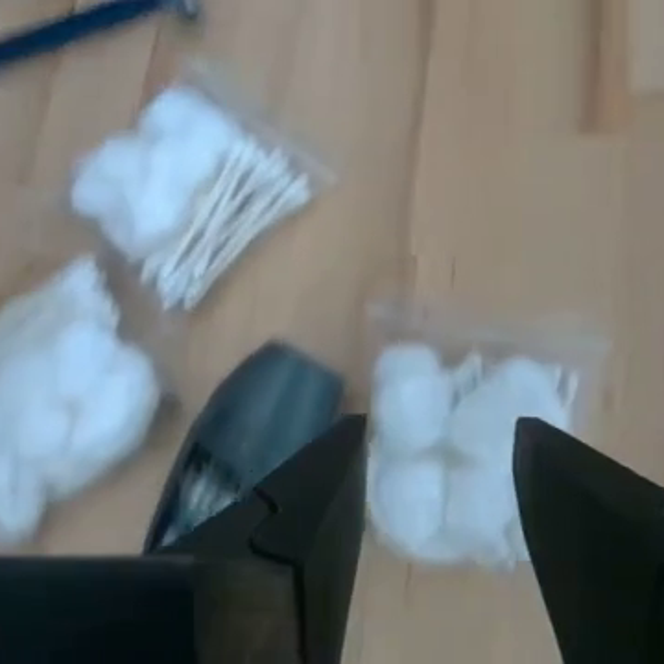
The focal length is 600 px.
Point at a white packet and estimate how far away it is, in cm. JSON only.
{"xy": [456, 443], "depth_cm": 21.6}
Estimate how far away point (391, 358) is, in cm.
23.2
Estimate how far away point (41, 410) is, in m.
0.228
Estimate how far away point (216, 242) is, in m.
0.253
